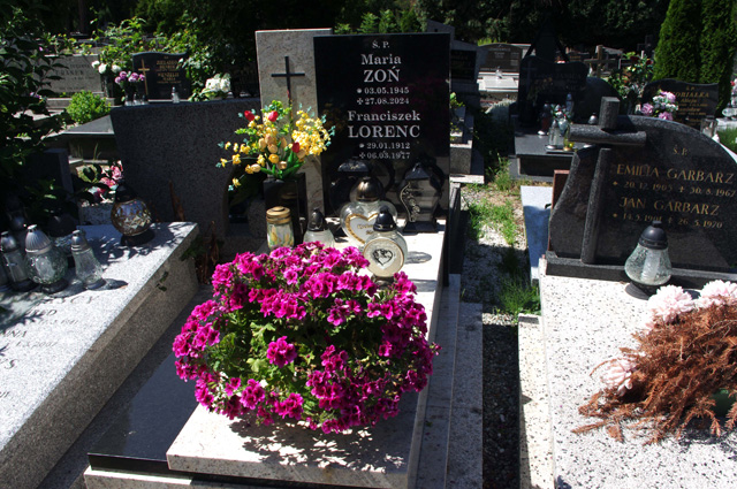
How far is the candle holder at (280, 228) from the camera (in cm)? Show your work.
Edge pixels: (275, 206), (281, 247)
True size ≈ 18.4 cm
Apparent size = √((281 - 275)² + (247 - 206)²) = 41 px
Focal length ≈ 630 px
Depth = focal length · true size / apparent size = 630 · 18.4 / 41 = 282.7 cm
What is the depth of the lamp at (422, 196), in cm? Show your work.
Edge pixels: (420, 161), (420, 232)
True size ≈ 32.3 cm
Apparent size = 232 - 161 = 71 px
Depth = focal length · true size / apparent size = 630 · 32.3 / 71 = 286.6 cm
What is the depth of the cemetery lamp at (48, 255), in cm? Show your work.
Edge pixels: (36, 225), (46, 292)
True size ≈ 21.6 cm
Apparent size = √((46 - 36)² + (292 - 225)²) = 68 px
Depth = focal length · true size / apparent size = 630 · 21.6 / 68 = 200.1 cm
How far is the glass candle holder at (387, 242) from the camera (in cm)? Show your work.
Edge pixels: (385, 206), (380, 287)
True size ≈ 29.3 cm
Apparent size = √((385 - 380)² + (287 - 206)²) = 81 px
Depth = focal length · true size / apparent size = 630 · 29.3 / 81 = 227.9 cm
